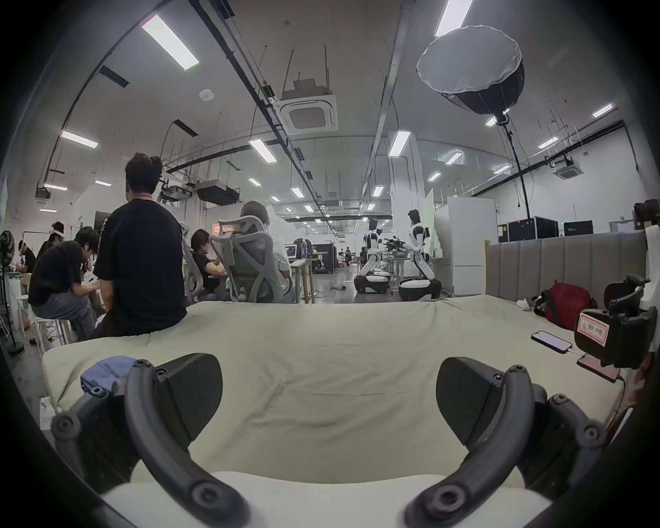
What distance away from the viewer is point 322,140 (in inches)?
226.75

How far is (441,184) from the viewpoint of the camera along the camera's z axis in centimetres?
606.4

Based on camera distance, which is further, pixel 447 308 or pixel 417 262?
pixel 417 262

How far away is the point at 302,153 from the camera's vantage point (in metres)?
6.401

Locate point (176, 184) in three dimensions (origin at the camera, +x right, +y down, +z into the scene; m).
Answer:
(-5.667, -2.964, 5.343)

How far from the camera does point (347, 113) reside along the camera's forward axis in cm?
440.6

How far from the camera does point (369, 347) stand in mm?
543

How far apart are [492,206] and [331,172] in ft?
19.406

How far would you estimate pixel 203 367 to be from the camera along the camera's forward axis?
0.240ft

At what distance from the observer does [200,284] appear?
150.3cm

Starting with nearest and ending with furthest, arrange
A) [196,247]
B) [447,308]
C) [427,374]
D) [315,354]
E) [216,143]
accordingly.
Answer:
[427,374]
[315,354]
[447,308]
[196,247]
[216,143]

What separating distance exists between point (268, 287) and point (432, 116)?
6.355 meters

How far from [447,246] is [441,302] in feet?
8.444

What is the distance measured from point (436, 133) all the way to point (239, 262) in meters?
7.126

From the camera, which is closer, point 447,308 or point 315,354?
point 315,354

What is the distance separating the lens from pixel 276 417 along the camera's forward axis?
259 millimetres

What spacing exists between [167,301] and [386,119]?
640.6cm

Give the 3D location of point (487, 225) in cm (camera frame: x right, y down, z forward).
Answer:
(271.9, -67.7, 265.3)

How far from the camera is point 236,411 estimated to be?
0.851 feet

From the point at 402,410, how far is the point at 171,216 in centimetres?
110.2

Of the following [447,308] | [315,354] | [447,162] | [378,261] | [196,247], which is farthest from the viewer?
[447,162]

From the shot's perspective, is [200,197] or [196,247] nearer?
[196,247]

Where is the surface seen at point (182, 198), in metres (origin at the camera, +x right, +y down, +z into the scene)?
(-5.500, -2.448, 5.627)
